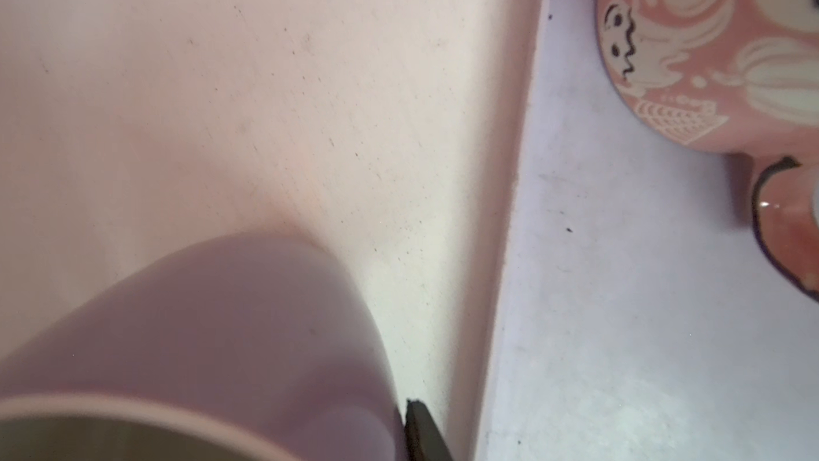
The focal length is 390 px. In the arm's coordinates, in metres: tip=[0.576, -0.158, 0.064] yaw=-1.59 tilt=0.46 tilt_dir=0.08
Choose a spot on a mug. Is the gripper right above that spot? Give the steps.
Mug: pixel (758, 8)
Spot straight below the gripper: (369, 357)
Offset right in the image: about 0.080 m
Offset up in the image: about 0.088 m
Image right, in the arm's axes = (cos(yaw), sin(yaw)) = (cos(-1.59), sin(-1.59)) = (-0.019, -1.000)
Image up, in the arm's axes = (-sin(yaw), cos(yaw)) = (1.000, -0.019)
Move = offset right * image right + offset up * image up = 0.080 * (-0.019, -1.000) + 0.088 * (1.000, -0.019) = (0.086, -0.082) m
Target = tip + move = (0.576, -0.158) + (0.086, -0.082) = (0.662, -0.240) m
Length of the move = sqrt(0.086^2 + (-0.082)^2) = 0.119 m
Lined up (within 0.02 m)? 0.119 >= 0.02, so no
